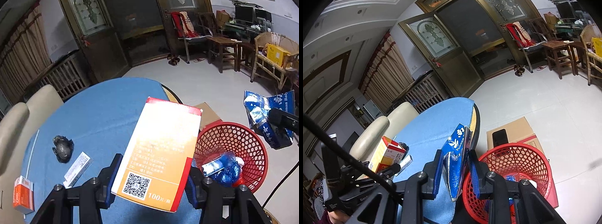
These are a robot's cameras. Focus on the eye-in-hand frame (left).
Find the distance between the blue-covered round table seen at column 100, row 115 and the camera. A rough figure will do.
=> Close to 47 centimeters.
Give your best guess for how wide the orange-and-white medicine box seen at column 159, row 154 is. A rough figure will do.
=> Roughly 5 centimeters.
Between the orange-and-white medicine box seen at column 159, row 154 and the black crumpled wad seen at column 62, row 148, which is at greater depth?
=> Probably the black crumpled wad.
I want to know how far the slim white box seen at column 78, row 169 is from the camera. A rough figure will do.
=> Approximately 30 centimeters.
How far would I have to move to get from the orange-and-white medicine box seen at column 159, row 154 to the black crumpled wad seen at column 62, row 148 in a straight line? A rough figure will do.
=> Close to 38 centimeters.
